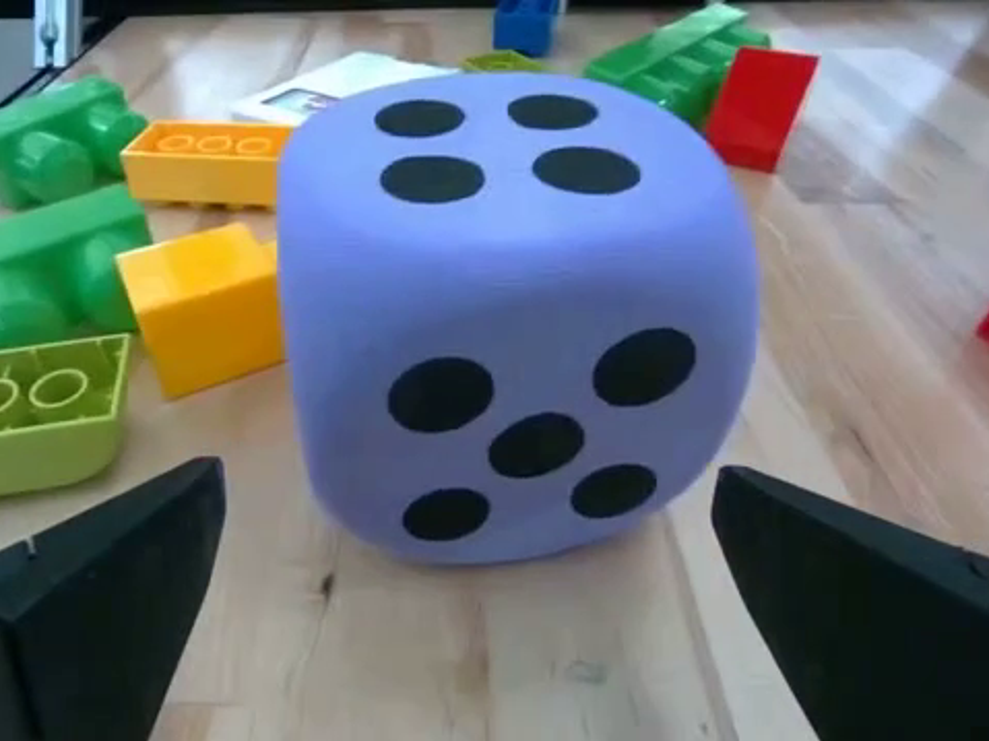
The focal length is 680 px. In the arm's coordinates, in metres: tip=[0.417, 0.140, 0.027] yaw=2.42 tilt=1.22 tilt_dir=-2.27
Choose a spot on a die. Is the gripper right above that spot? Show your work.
Die: pixel (517, 320)
Going straight down, the gripper lands at: (475, 489)
Error right in the image ≈ 0.006 m
Error up in the image ≈ 0.005 m
Image right, in the arm's axes = (cos(yaw), sin(yaw)) = (cos(2.42), sin(2.42)) = (-0.751, 0.661)
Image up, in the arm's axes = (-sin(yaw), cos(yaw)) = (-0.661, -0.751)
Move = error right · image right + error up · image up = 0.006 · (-0.751, 0.661) + 0.005 · (-0.661, -0.751) = (-0.008, 0.000) m
New position = tip + move = (0.417, 0.140) + (-0.008, 0.000) = (0.409, 0.140) m
Length of the move = √((-0.008)² + 0.000²) = 0.008 m
Lined up (within 0.02 m)? 0.008 < 0.02, so yes
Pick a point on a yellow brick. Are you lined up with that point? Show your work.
Yellow brick: pixel (207, 306)
Going straight down, the gripper lands at: (475, 489)
Error right in the image ≈ -0.062 m
Error up in the image ≈ 0.071 m
Image right, in the arm's axes = (cos(yaw), sin(yaw)) = (cos(2.42), sin(2.42)) = (-0.751, 0.661)
Image up, in the arm's axes = (-sin(yaw), cos(yaw)) = (-0.661, -0.751)
Move = error right · image right + error up · image up = -0.062 · (-0.751, 0.661) + 0.071 · (-0.661, -0.751) = (0.000, -0.094) m
New position = tip + move = (0.417, 0.140) + (0.000, -0.094) = (0.417, 0.046) m
Length of the move = √(0.000² + (-0.094)²) = 0.094 m
Lined up (within 0.02 m)? 0.094 ≥ 0.02, so no
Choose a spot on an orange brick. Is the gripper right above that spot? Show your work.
Orange brick: pixel (207, 151)
Going straight down, the gripper lands at: (475, 489)
Error right in the image ≈ -0.089 m
Error up in the image ≈ 0.179 m
Image right, in the arm's axes = (cos(yaw), sin(yaw)) = (cos(2.42), sin(2.42)) = (-0.751, 0.661)
Image up, in the arm's axes = (-sin(yaw), cos(yaw)) = (-0.661, -0.751)
Move = error right · image right + error up · image up = -0.089 · (-0.751, 0.661) + 0.179 · (-0.661, -0.751) = (-0.051, -0.193) m
New position = tip + move = (0.417, 0.140) + (-0.051, -0.193) = (0.366, -0.053) m
Length of the move = √((-0.051)² + (-0.193)²) = 0.200 m
Lined up (within 0.02 m)? 0.200 ≥ 0.02, so no
